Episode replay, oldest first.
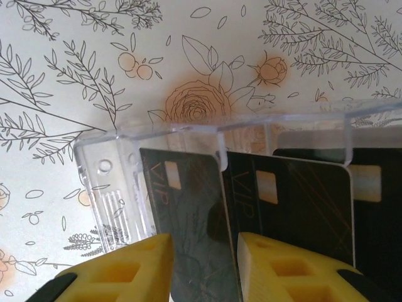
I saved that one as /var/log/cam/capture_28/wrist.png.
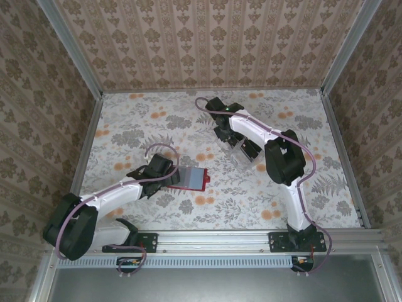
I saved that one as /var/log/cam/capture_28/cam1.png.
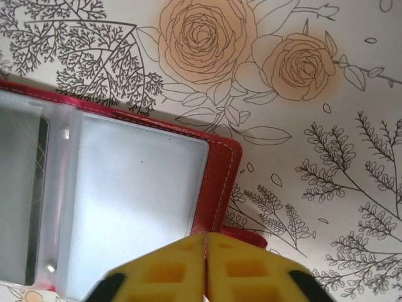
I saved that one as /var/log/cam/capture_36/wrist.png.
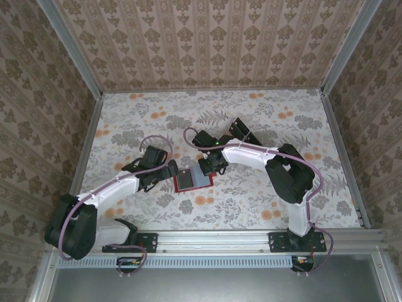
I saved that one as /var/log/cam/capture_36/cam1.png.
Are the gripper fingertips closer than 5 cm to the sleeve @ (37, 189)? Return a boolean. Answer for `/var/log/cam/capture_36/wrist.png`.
false
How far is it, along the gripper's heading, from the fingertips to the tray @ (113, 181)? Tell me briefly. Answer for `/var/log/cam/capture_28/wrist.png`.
4.8 cm in the pointing direction.
